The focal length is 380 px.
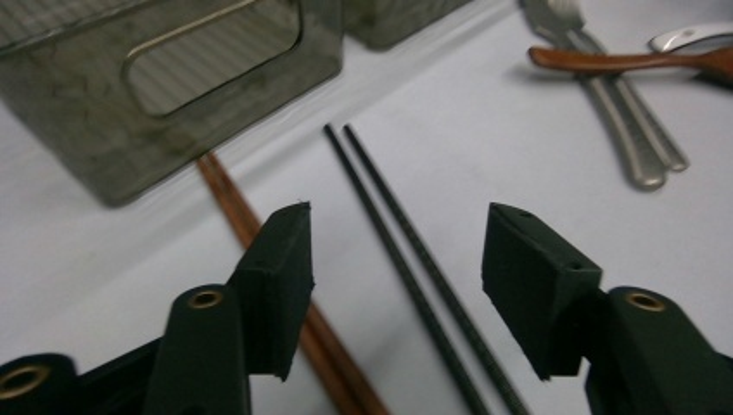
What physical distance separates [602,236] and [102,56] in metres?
0.213

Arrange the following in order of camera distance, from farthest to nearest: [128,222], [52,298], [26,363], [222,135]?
[222,135], [128,222], [52,298], [26,363]

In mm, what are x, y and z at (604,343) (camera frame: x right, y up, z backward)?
(42, -24, -65)

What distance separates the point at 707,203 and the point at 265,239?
0.218m

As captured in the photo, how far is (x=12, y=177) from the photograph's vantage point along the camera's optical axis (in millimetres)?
178

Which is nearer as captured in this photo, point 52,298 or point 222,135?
point 52,298

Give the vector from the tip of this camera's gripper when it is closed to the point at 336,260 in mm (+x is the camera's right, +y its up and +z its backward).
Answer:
(-23, -15, -47)

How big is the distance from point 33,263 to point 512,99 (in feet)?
0.825

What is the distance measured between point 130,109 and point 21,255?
0.261 feet

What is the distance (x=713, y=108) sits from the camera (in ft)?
0.739

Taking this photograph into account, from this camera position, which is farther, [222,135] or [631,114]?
[631,114]

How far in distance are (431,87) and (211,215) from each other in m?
0.145

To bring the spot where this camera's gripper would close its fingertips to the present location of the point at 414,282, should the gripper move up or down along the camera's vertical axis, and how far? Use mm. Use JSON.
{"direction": "down", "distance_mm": 24}

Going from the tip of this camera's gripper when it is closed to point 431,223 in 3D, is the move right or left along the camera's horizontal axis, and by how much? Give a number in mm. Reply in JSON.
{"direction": "right", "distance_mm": 20}

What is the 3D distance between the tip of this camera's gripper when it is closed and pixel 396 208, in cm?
6.3

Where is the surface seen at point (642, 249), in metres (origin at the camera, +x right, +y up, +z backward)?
(0.125, -0.019, -0.169)

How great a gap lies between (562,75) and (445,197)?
131 mm

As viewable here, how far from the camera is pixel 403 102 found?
8.58 inches

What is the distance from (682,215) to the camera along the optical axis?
180mm

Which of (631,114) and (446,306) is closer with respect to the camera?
(446,306)

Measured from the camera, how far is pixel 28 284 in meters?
0.150

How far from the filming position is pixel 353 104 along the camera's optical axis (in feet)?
0.708

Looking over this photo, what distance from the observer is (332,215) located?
17.3 centimetres

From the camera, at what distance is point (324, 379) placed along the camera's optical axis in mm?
133

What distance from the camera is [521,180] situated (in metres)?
0.189

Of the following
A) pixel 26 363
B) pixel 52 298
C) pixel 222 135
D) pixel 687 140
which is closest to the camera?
pixel 26 363

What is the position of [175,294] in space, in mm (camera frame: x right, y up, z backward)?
(-77, -35, -149)
